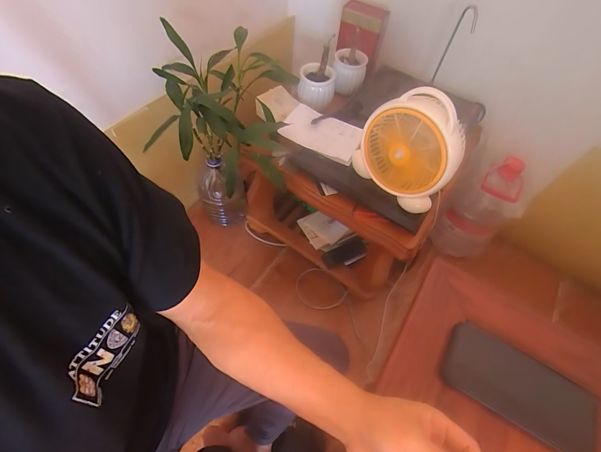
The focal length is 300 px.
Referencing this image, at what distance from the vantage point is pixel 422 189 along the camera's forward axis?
25.79 inches

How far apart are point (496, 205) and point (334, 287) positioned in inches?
23.49

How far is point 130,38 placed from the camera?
2.343ft

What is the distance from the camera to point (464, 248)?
1182mm

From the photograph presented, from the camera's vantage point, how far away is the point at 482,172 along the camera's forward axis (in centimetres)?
98.1

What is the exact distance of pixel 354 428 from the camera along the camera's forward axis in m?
0.285

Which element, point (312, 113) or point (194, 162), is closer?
point (312, 113)

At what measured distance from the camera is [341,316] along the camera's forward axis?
1077 mm

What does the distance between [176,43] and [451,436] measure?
884 mm

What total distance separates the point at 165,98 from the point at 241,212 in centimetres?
52.8

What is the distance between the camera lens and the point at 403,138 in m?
0.687

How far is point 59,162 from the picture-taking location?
0.187 m

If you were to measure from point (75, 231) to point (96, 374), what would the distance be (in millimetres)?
126

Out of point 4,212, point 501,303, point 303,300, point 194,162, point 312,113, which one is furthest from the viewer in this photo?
point 303,300

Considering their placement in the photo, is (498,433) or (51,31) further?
(51,31)

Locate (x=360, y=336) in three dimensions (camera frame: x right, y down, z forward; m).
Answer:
(0.205, 0.380, 1.043)

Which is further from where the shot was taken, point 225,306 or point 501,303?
point 501,303

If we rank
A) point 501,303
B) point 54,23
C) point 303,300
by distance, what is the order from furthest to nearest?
point 303,300
point 54,23
point 501,303

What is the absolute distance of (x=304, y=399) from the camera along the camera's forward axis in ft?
1.011

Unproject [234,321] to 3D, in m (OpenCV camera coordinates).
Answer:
(-0.073, 0.105, 0.335)

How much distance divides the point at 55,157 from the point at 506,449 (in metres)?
0.487

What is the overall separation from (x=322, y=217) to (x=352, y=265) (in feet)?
0.659

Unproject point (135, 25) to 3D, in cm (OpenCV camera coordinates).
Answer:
(-38.5, -46.8, 70.9)
